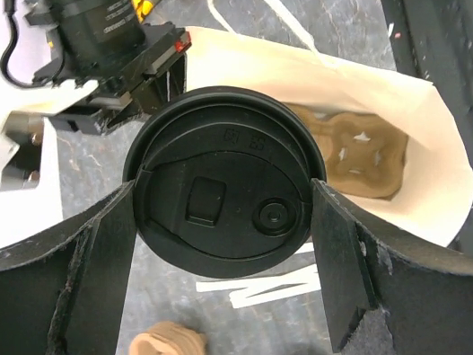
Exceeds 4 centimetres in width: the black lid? yes
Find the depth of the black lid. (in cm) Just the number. 14.0
